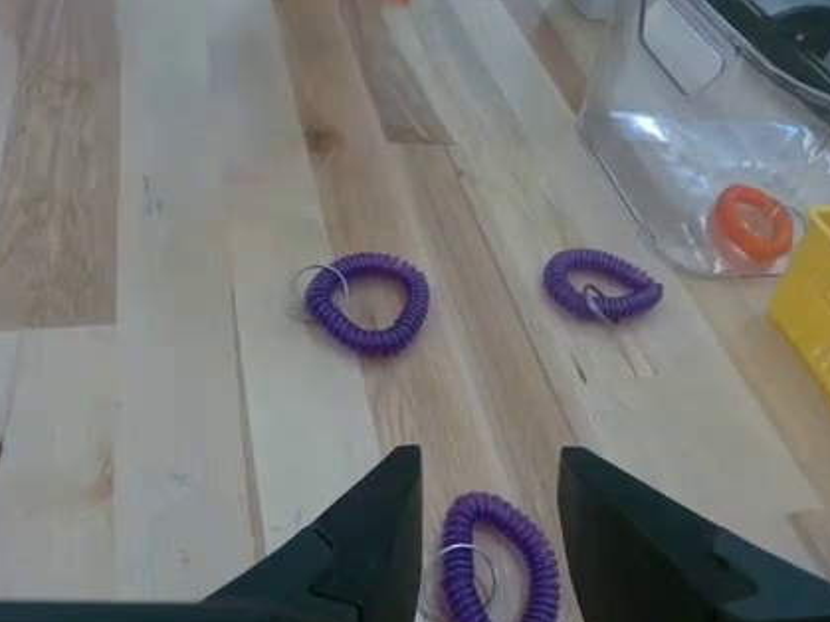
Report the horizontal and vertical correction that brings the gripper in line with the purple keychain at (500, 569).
right: 12mm and down: 82mm
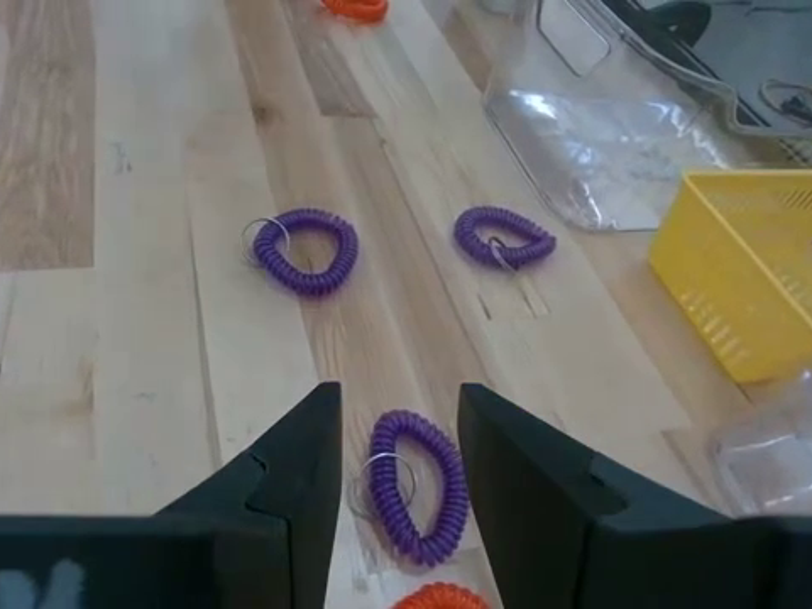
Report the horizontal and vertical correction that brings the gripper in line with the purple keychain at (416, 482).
right: 15mm and down: 80mm
